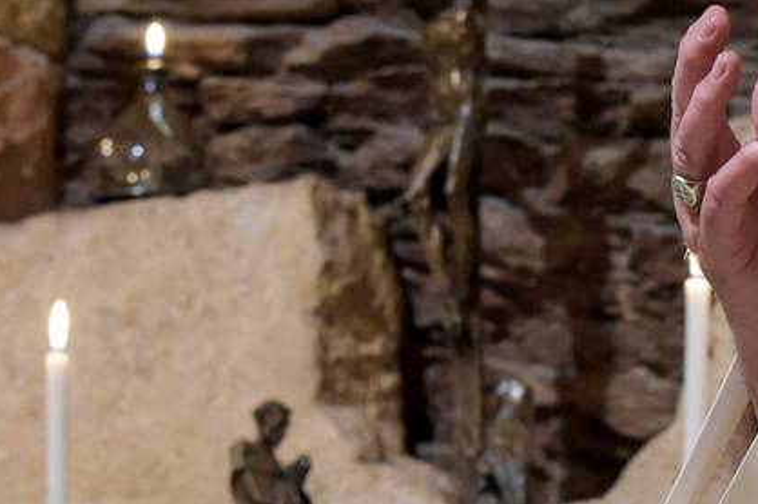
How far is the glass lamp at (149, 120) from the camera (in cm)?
498.4
